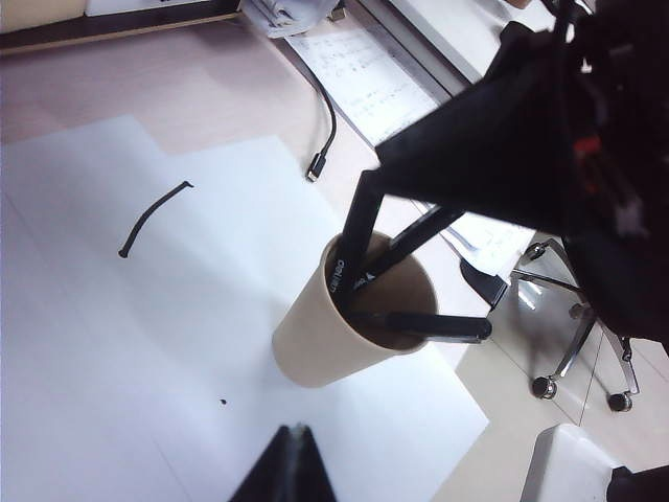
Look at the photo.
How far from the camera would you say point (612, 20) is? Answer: 16.3 centimetres
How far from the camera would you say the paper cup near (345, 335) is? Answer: 23.8 centimetres
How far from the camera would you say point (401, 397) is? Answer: 33.9 centimetres
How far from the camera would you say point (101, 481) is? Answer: 22.8 centimetres
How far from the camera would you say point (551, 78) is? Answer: 15.8 centimetres
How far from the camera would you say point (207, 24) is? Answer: 45.3 centimetres
